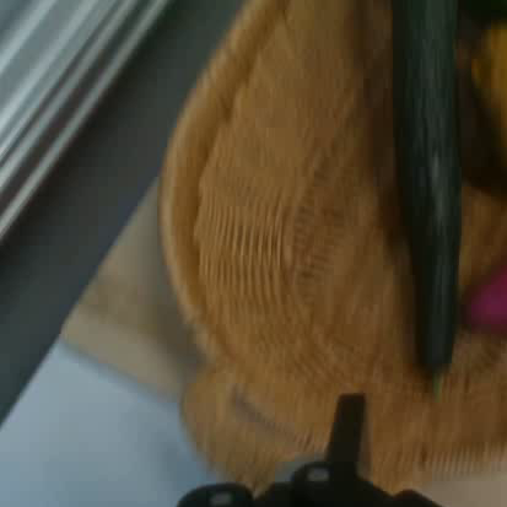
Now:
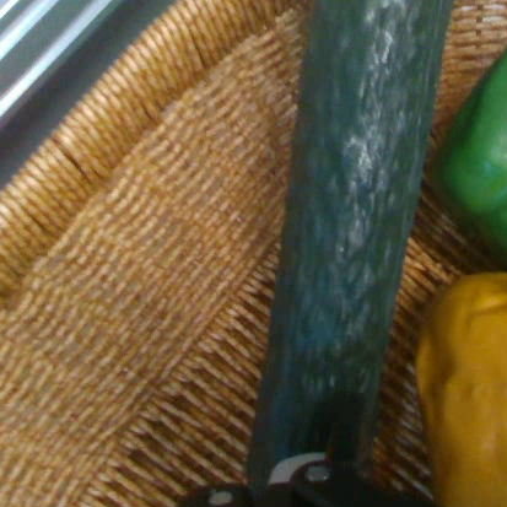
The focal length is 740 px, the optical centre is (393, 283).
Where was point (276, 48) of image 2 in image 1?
out of view
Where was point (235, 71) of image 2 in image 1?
out of view
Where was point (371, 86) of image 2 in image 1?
out of view
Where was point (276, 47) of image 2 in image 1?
out of view
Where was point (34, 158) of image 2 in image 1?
out of view
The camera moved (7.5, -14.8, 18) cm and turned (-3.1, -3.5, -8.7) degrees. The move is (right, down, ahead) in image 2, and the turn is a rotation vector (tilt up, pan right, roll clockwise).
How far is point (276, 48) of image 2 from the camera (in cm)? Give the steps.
In image 1: out of view, so can't triangulate
Estimated depth ≈ 24.2 cm
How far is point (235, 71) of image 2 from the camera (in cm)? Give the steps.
In image 1: out of view, so can't triangulate
Estimated depth ≈ 23.8 cm
